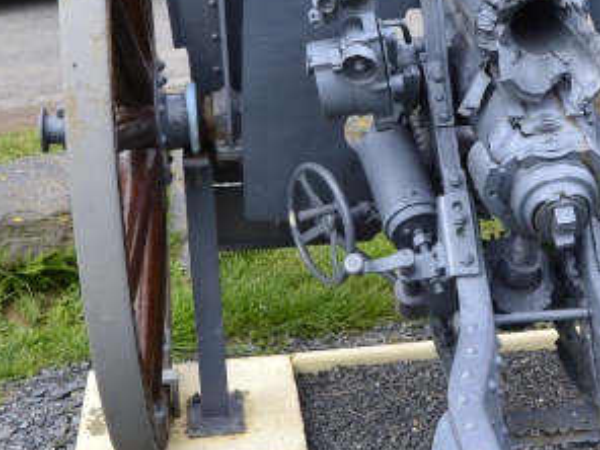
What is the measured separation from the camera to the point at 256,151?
311 centimetres

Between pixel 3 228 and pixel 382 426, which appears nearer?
pixel 382 426

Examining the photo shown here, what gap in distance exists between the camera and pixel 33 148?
6202 millimetres

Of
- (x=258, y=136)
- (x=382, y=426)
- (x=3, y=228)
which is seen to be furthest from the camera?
(x=3, y=228)

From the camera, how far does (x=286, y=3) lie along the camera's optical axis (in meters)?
2.90

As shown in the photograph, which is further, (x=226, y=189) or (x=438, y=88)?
(x=226, y=189)

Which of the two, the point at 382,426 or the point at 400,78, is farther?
the point at 382,426

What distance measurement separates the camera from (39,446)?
3759 millimetres

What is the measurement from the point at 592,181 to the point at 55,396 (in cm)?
210

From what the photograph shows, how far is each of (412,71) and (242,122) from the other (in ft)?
1.82

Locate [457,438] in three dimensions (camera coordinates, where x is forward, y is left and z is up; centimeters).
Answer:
(224, -27, -36)

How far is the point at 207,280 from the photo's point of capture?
11.5 ft

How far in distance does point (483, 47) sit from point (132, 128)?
108 centimetres

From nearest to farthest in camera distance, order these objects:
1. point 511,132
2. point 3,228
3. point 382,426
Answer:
point 511,132 < point 382,426 < point 3,228

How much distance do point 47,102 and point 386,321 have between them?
3.29 metres

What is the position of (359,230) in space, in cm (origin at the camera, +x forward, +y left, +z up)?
(315, -14, -1)

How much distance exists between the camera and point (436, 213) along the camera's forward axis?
2740mm

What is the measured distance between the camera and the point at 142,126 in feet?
10.8

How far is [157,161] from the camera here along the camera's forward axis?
353 cm

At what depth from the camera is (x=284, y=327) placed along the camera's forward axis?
14.6ft

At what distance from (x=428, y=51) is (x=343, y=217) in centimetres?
40

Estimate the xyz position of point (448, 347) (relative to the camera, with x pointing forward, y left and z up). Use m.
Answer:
(2.90, -0.33, -0.27)

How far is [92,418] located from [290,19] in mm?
1379
